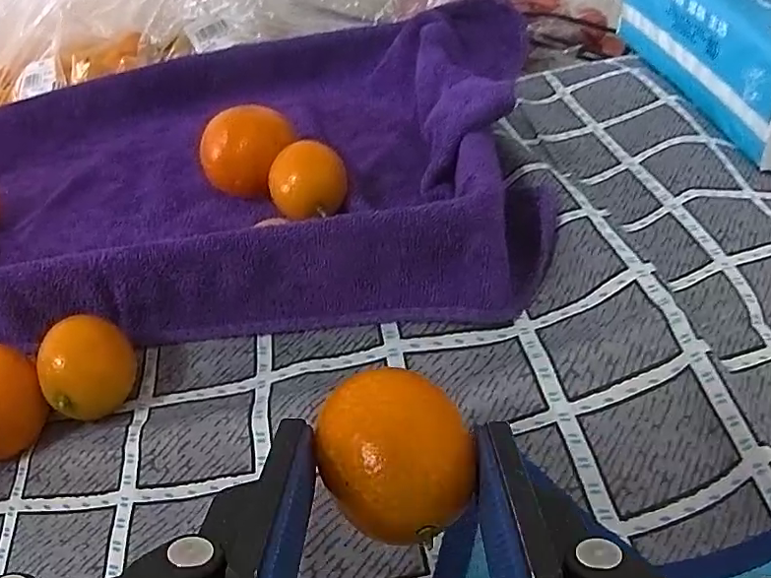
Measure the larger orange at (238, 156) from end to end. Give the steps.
True size ≈ 4.0 cm
Edges: (221, 190), (264, 106)
Size in the image = √((264 - 221)² + (190 - 106)²) = 94 px
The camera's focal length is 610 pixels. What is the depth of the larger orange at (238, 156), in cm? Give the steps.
Depth = focal length × true size / size in the image = 610 × 4.0 / 94 = 26.0 cm
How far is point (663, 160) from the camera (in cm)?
23.9
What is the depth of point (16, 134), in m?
0.337
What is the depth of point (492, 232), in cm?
18.4
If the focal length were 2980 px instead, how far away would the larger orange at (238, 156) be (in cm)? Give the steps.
Depth = focal length × true size / size in the image = 2980 × 4.0 / 94 = 126.8 cm
